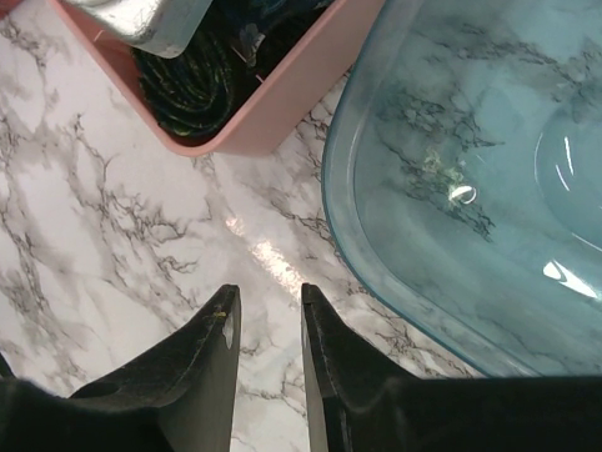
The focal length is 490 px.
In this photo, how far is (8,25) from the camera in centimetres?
44.7

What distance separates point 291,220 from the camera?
1.117 feet

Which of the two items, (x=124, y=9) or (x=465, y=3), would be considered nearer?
(x=124, y=9)

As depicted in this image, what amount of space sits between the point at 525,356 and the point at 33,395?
29.7cm

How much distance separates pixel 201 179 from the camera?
1.206ft

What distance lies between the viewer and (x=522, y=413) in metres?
0.032

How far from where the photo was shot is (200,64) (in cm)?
30.9

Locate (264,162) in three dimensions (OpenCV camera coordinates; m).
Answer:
(-0.026, -0.045, 0.349)

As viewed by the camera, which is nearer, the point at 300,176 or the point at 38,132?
the point at 300,176

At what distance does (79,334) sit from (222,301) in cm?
33.8

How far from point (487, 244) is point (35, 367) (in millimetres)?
393

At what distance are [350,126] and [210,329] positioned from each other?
0.164m

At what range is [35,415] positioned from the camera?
1.50 inches

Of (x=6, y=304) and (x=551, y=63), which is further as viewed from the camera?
(x=6, y=304)

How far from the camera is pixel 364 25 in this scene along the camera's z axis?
287mm

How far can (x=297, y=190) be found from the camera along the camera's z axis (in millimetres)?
339

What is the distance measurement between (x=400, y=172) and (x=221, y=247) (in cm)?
13.9

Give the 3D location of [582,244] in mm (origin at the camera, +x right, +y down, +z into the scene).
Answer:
(158, 10, 276)

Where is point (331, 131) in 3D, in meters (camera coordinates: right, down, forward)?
(0.015, -0.047, 0.247)

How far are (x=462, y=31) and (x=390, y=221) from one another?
0.124m

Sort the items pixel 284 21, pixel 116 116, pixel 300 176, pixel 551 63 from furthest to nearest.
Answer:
pixel 116 116 > pixel 300 176 > pixel 551 63 > pixel 284 21

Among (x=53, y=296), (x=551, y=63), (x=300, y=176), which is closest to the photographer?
(x=551, y=63)

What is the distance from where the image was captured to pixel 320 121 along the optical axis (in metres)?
0.334
